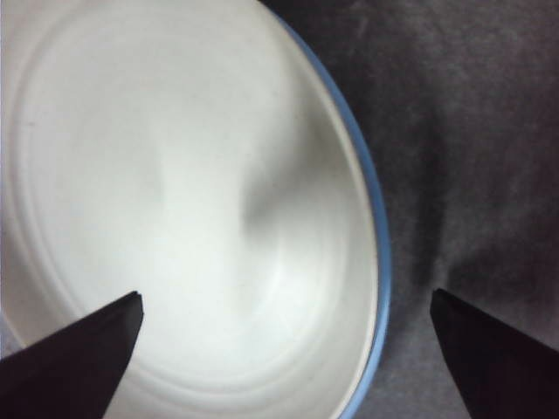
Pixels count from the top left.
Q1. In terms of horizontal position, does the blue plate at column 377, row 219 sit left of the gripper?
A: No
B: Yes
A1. A: No

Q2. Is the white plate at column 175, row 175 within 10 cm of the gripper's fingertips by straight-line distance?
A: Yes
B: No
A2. A: Yes

